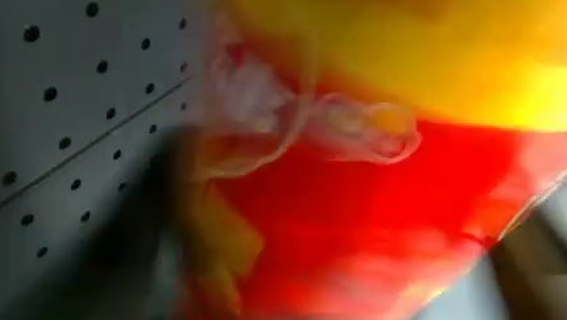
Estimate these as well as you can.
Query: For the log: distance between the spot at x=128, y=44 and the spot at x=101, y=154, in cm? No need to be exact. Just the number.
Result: 5
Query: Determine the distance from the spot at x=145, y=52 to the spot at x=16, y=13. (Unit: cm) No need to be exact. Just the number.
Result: 6
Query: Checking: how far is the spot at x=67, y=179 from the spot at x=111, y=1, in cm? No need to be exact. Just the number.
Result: 8
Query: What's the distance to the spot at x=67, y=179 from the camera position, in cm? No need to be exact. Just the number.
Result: 19
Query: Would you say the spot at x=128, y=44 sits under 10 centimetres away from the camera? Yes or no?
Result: No.
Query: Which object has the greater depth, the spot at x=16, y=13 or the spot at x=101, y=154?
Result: spot at x=101, y=154
